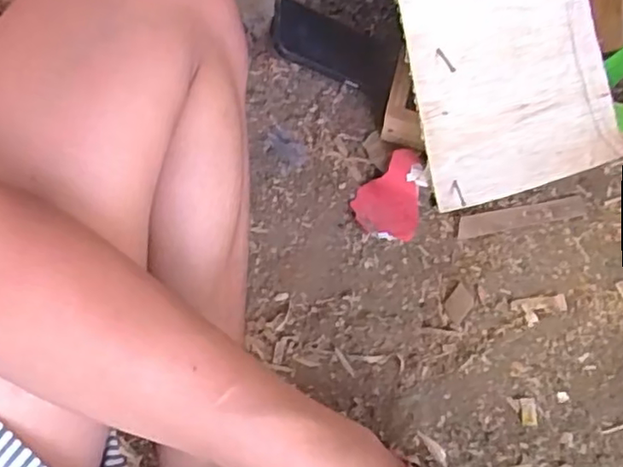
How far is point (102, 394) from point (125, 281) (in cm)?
4.9

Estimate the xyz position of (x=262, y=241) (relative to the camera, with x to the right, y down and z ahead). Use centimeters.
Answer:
(-5.0, 0.8, 63.6)

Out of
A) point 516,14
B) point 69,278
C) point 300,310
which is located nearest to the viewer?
point 69,278

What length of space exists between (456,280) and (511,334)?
72 millimetres

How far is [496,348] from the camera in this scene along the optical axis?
57.2 centimetres

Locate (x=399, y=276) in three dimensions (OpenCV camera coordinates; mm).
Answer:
(88, 43, 622)

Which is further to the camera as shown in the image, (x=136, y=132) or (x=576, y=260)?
(x=576, y=260)

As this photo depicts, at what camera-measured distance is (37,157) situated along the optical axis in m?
0.323

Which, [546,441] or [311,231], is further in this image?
[311,231]

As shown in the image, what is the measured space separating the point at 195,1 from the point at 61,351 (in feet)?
0.701

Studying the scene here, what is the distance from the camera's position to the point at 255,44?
73.1 cm

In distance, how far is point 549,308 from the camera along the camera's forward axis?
0.587 metres

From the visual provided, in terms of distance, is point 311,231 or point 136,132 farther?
point 311,231

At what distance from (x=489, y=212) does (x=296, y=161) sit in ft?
0.691

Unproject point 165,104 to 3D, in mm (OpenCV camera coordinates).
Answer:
(-81, -71, 345)

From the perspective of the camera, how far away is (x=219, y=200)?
15.26 inches

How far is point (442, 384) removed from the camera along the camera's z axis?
56.2 cm

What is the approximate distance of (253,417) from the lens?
27.4cm

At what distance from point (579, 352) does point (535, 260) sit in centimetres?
9.7

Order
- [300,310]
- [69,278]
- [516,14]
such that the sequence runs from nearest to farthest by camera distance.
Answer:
[69,278] → [516,14] → [300,310]

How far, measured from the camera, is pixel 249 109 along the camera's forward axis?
2.315ft

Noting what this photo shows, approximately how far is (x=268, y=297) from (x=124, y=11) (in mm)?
329

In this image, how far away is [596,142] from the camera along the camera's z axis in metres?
0.615
